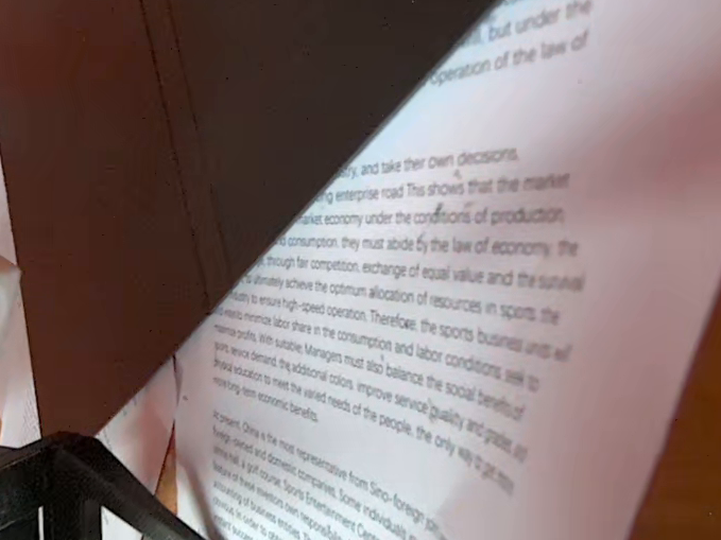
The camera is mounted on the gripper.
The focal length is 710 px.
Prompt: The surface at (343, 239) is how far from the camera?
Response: Roughly 18.0 centimeters.

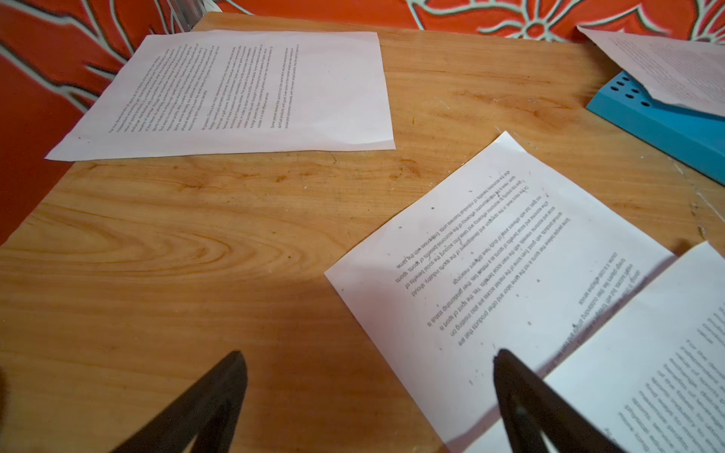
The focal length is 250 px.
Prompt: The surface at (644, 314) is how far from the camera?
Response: Roughly 16.4 centimeters.

